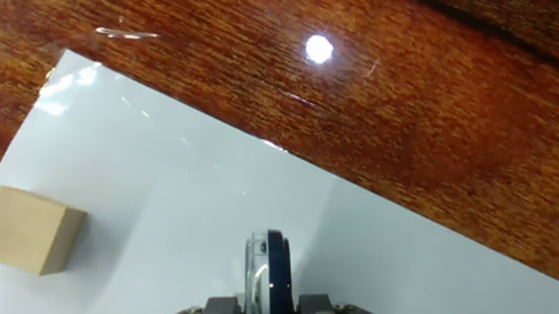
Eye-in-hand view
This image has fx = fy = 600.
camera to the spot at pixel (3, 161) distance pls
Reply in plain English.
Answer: Depth: 0.286 meters.
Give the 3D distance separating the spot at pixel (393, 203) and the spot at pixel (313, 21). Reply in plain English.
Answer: approx 0.099 meters
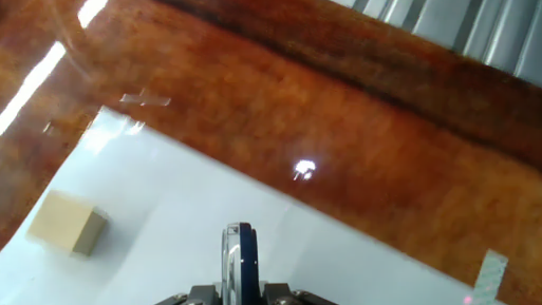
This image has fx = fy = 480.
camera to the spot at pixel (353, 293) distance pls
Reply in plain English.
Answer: Depth: 0.297 meters.
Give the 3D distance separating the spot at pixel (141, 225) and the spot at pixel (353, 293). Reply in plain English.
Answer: approx 0.141 meters
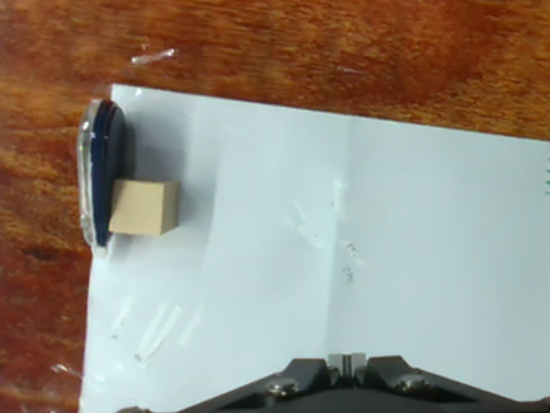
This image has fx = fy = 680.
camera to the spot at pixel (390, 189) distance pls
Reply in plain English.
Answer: Depth: 0.414 meters.
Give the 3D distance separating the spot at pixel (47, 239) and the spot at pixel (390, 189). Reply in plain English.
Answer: approx 0.217 meters
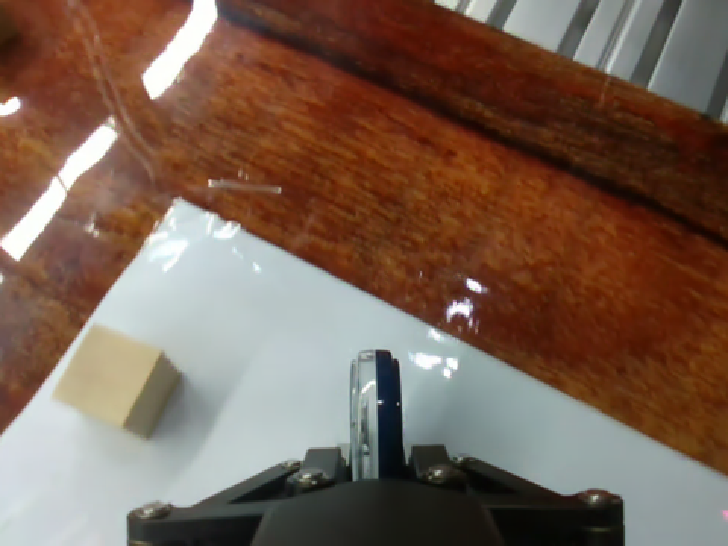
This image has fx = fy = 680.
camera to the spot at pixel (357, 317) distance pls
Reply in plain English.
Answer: Depth: 0.296 meters.
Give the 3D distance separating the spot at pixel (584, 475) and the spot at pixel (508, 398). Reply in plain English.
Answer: approx 0.041 meters
